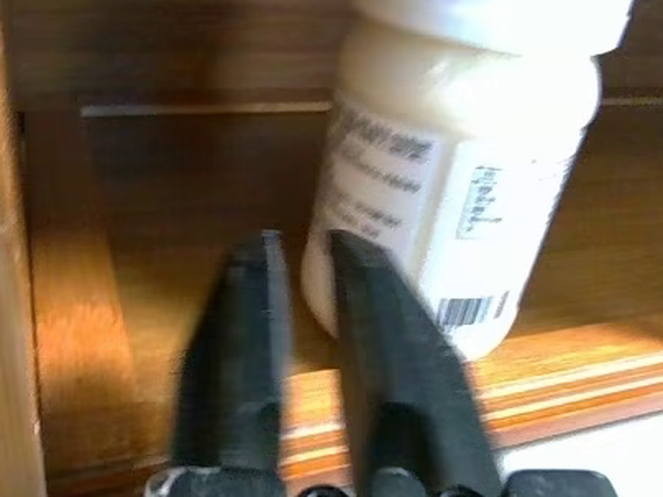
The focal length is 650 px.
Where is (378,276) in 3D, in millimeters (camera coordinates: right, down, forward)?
(7, 4, 96)

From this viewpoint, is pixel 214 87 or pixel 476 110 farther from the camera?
pixel 214 87

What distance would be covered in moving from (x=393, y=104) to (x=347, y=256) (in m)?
0.043

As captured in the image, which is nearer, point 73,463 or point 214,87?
point 73,463

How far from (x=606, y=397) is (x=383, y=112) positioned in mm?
97

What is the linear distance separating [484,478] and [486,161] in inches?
2.90

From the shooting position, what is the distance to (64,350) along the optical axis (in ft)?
0.451

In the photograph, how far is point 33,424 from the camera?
88 millimetres

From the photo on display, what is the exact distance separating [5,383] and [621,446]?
0.500ft

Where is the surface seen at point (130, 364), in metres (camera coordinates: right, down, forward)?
(-0.043, 0.025, 0.137)

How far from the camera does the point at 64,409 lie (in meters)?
0.125

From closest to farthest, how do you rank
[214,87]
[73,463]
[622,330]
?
[73,463], [622,330], [214,87]

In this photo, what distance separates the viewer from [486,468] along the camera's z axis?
0.072 m

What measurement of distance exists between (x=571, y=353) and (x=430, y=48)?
0.098m

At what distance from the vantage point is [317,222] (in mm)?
151

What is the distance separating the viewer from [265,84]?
10.28 inches

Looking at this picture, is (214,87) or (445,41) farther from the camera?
(214,87)

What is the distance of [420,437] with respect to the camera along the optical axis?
74 mm

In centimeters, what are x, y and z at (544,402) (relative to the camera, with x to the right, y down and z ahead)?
(5.2, 3.8, 16.7)

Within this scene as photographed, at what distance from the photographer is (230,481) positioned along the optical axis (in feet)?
0.201

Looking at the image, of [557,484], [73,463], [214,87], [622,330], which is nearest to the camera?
[557,484]

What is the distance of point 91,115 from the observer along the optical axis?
0.238m

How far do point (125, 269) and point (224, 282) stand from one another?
77 millimetres
